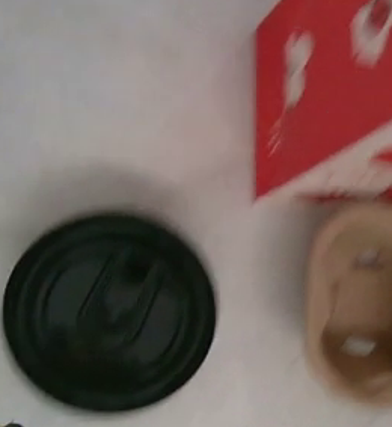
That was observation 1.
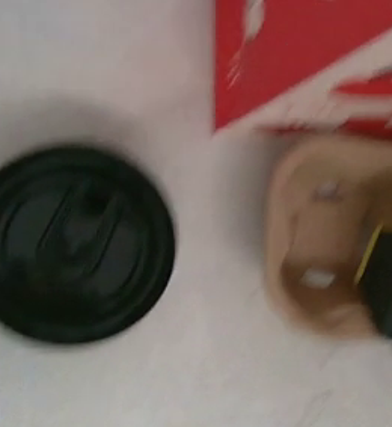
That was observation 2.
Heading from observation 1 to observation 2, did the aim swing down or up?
down
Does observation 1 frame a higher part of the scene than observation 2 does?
yes
